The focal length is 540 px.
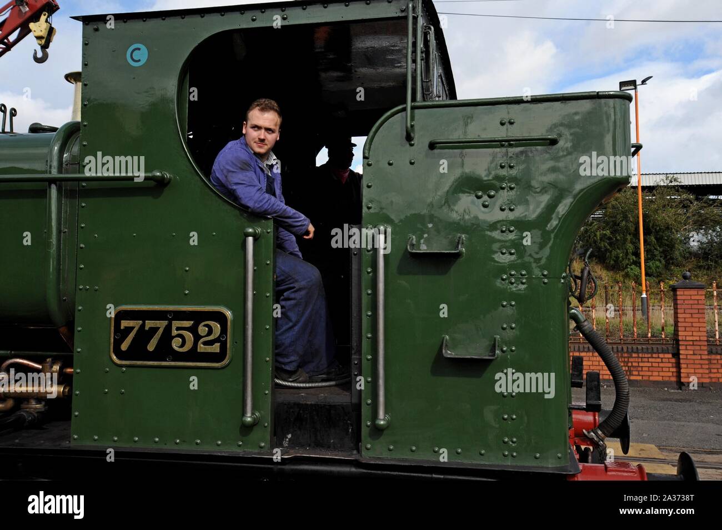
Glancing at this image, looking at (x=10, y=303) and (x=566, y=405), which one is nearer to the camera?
(x=566, y=405)

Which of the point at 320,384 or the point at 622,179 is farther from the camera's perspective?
the point at 320,384

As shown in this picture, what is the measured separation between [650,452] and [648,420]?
1.71 meters

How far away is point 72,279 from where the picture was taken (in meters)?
2.54

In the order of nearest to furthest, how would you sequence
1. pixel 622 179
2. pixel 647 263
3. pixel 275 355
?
pixel 622 179 < pixel 275 355 < pixel 647 263

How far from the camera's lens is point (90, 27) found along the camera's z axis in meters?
2.43

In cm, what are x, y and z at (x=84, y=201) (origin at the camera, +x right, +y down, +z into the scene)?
(-124, -28, 240)

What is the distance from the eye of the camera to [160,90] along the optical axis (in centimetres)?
237

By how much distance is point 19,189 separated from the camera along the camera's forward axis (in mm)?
2598

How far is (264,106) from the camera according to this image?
2.55 m

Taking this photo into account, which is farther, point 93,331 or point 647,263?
point 647,263

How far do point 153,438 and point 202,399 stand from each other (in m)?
0.28

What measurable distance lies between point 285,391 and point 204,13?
1.74 meters

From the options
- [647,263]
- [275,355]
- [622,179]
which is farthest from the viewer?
[647,263]

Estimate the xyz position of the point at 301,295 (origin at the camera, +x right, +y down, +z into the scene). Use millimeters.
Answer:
(-288, 149, 2586)

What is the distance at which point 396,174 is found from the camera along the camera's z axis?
221 centimetres

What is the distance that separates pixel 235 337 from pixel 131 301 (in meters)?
0.49

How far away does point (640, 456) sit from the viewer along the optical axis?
5277 mm

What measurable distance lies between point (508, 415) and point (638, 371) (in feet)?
27.5

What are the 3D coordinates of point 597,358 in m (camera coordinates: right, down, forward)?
(4.17, 1.65, 9.46)

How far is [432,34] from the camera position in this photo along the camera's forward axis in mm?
2312

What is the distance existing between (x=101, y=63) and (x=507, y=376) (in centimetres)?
223

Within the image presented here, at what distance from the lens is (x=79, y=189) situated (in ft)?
7.91
